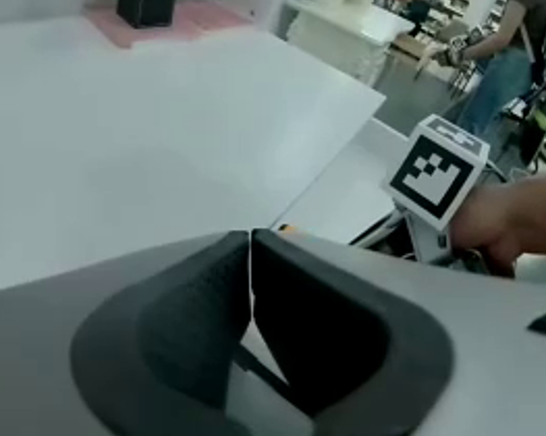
Prompt: Does point 358,7 sit beyond the 200 centimetres mark from the camera?
Response: No.

Prompt: Work out how far point 106,109 is from the camera's viewpoint. Roughly is fine.
Response: 36 centimetres.

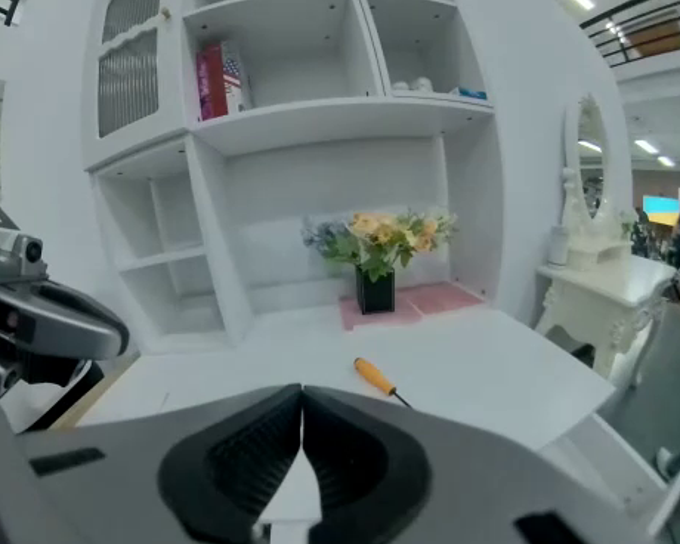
Prompt: Does point 425,333 sit beyond the 100 centimetres mark from the camera?
Response: No.

Prompt: Work out how far point 178,331 is from the camera's viewpoint. Roughly is fine.
Response: 57 centimetres.

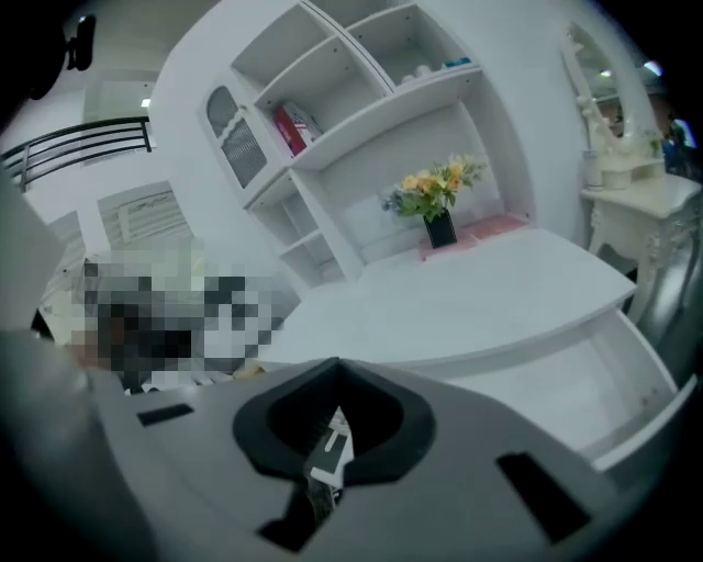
Prompt: Does point 332,232 sit beyond the 100 centimetres mark from the camera?
Response: No.

Prompt: Work out how far point 298,161 is from the camera's viewpoint. Roughly is fine.
Response: 50 centimetres.

